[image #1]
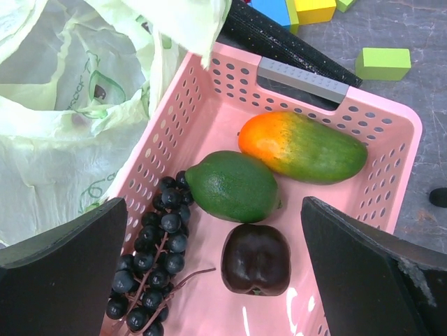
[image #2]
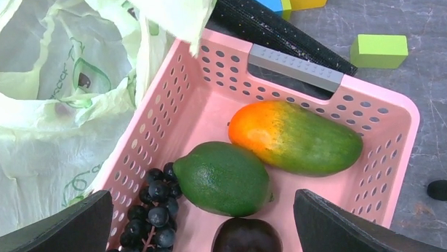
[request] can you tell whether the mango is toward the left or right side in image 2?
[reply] right
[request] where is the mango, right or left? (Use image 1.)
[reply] right
